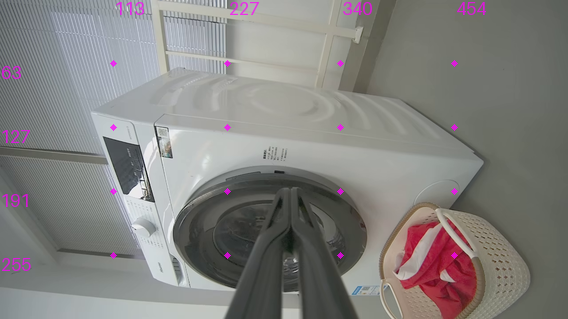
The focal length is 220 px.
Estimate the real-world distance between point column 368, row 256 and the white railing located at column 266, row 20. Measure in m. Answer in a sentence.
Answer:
The vector from point column 368, row 256 to the white railing located at column 266, row 20 has a length of 1.17 m.
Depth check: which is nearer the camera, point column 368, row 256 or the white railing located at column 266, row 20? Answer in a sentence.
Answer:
For point column 368, row 256 versus the white railing located at column 266, row 20, closer to the camera is point column 368, row 256.
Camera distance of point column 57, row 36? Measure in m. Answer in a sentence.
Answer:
Point column 57, row 36 is at a depth of 1.17 m.
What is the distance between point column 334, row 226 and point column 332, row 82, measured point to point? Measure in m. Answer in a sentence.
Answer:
The distance separating point column 334, row 226 and point column 332, row 82 is roughly 1.07 m.
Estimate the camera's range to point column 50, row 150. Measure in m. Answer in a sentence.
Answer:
Judging by eye, point column 50, row 150 is 1.56 m from the camera.
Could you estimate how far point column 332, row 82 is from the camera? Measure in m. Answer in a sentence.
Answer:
The distance between the lens and point column 332, row 82 is 1.33 m.
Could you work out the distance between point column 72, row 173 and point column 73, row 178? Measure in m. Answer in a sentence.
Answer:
Point column 73, row 178 lies at a distance from point column 72, row 173 of about 0.05 m.
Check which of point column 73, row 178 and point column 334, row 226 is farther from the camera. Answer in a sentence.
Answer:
For point column 73, row 178 versus point column 334, row 226, the deeper object is point column 73, row 178.
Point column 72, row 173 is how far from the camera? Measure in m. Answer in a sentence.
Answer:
Judging by eye, point column 72, row 173 is 1.61 m from the camera.
